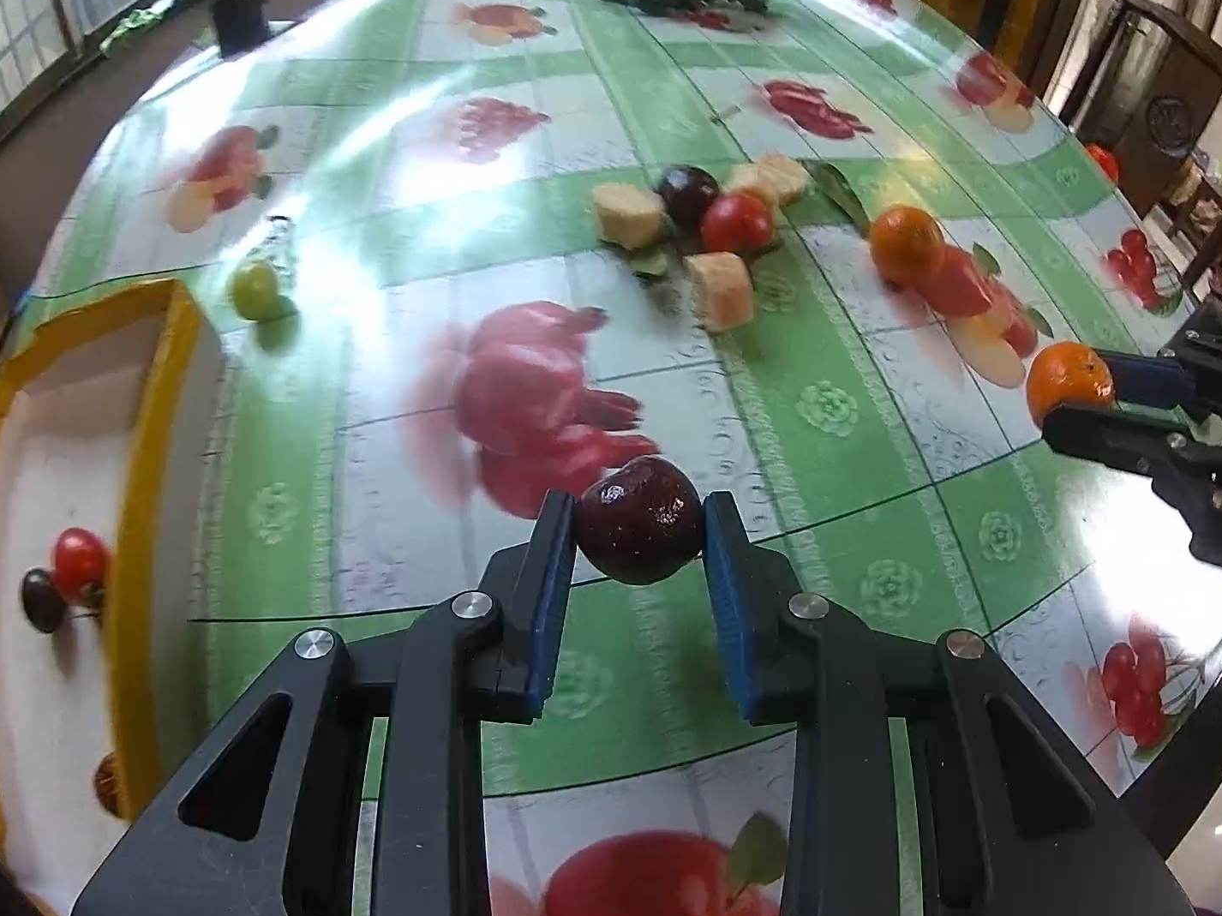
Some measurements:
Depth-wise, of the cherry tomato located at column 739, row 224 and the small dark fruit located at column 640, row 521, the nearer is the small dark fruit.
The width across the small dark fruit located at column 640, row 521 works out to 2.9 centimeters.
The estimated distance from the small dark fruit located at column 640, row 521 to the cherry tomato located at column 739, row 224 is 13.8 centimeters.
